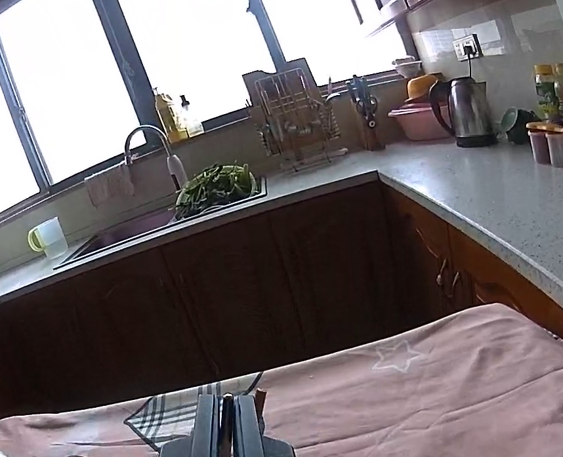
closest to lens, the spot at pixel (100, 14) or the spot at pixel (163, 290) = The spot at pixel (163, 290).
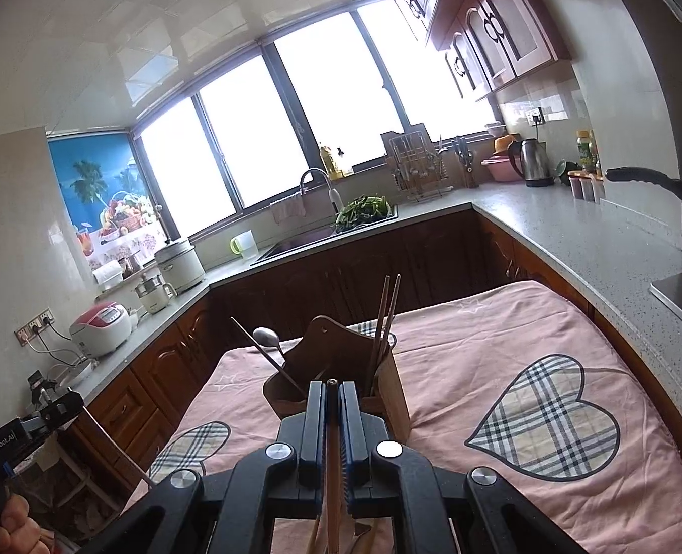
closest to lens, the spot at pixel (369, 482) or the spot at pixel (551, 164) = The spot at pixel (369, 482).
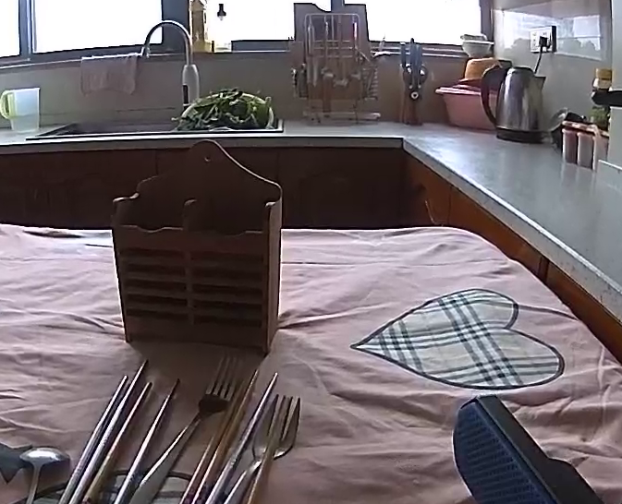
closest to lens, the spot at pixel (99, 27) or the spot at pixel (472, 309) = The spot at pixel (472, 309).
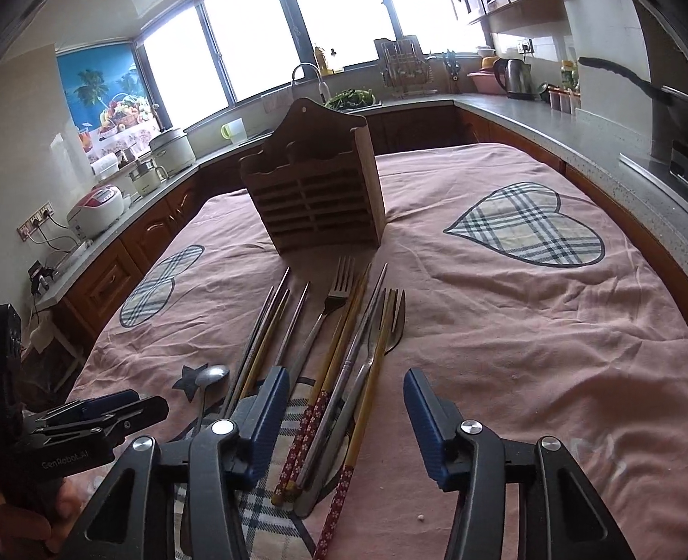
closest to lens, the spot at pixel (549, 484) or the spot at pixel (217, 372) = The spot at pixel (549, 484).
